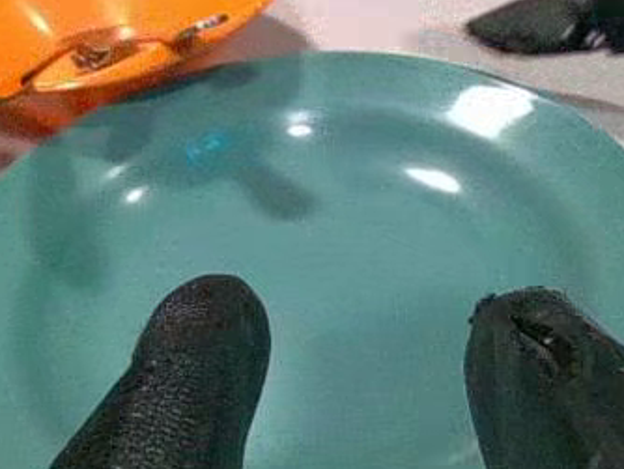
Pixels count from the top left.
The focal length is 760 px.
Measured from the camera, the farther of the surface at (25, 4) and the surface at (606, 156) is the surface at (25, 4).
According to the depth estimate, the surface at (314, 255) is 26.4 cm from the camera.
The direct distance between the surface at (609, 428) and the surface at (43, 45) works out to 36.6 cm.
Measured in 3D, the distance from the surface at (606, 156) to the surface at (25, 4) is 28.5 cm.
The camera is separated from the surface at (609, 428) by 6.6 cm.
